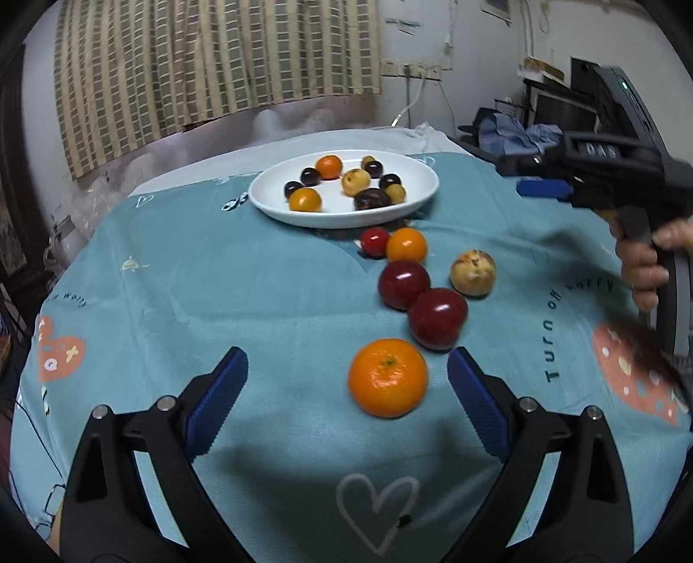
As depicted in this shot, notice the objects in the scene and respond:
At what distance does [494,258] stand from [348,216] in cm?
15.3

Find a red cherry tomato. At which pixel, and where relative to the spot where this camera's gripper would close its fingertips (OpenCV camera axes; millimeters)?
(375, 241), offset (27, -66, 115)

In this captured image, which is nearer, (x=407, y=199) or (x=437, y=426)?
(x=437, y=426)

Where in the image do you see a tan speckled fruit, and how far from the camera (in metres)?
(472, 273), 0.197 metres

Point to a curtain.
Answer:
(208, 61)

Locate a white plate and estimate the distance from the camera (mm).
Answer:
[416, 173], 374 mm

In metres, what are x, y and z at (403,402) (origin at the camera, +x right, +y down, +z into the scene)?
(0.030, 0.065, 0.124)

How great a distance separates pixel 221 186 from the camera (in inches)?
16.35

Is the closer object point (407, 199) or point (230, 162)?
point (407, 199)

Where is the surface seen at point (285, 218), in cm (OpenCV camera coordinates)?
(-6.5, -6.1, 27.4)

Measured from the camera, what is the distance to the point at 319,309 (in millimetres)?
209

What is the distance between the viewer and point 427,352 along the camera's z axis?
0.17 m

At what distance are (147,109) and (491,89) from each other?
171.6 cm

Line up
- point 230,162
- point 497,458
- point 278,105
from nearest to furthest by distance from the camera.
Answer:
1. point 497,458
2. point 230,162
3. point 278,105

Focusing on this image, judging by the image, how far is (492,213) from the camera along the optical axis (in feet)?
0.97

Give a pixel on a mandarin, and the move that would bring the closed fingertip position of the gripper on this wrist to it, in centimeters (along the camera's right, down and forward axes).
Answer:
[389, 378], offset (2.2, 1.7, -0.4)

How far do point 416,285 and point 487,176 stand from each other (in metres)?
0.29

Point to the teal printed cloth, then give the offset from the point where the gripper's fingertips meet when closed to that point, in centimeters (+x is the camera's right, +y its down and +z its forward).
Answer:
(217, 282), offset (-12.5, -2.8, 10.7)

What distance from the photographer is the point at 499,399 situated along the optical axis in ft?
0.23

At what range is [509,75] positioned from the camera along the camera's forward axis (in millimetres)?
1008

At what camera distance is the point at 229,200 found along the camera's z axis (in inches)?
14.84

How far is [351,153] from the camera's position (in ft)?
1.44

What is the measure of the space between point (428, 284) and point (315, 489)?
156 mm
